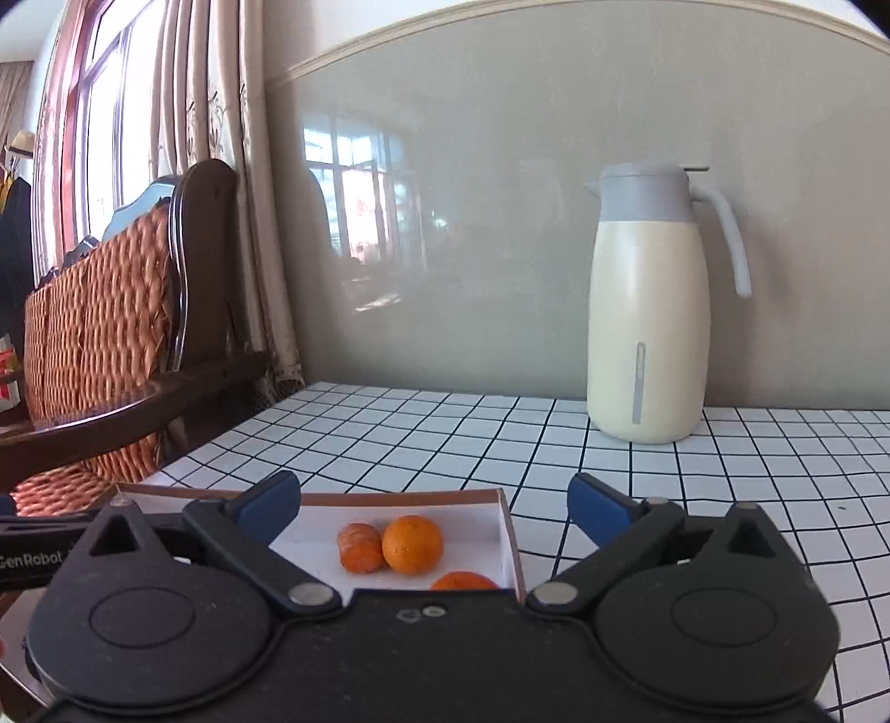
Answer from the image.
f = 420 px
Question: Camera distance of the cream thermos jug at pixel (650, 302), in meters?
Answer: That's 0.341 meters.

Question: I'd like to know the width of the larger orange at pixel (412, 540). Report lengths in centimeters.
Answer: Just about 3.8 centimeters.

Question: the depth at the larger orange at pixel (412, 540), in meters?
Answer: Its depth is about 0.244 meters.

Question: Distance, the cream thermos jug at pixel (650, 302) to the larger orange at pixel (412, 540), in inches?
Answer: Close to 11.3 inches.

